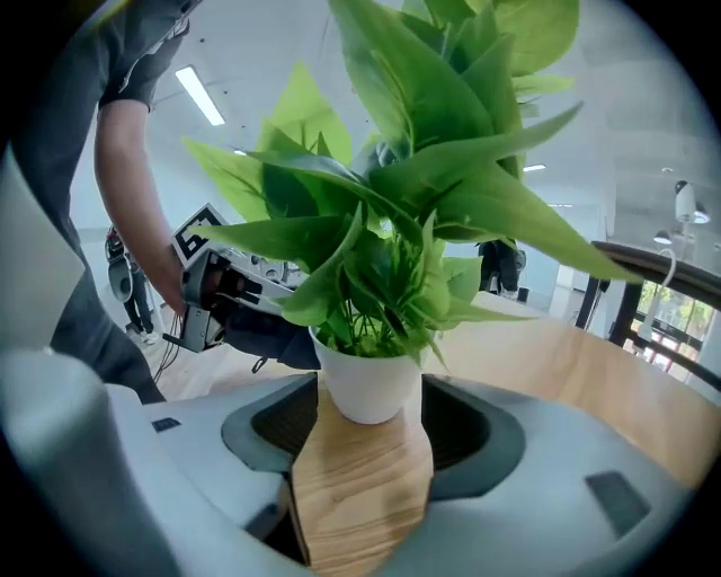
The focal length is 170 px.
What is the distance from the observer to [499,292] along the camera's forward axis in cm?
166.1

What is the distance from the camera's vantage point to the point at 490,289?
64.12 inches
